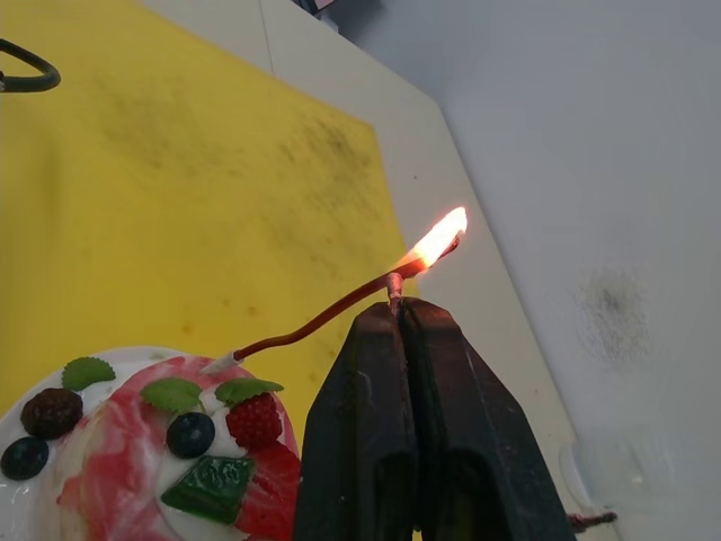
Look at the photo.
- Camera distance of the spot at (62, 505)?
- 5.7 in
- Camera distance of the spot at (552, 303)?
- 24.6 in
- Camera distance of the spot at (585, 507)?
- 18.7 in
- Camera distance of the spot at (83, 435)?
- 6.1 in
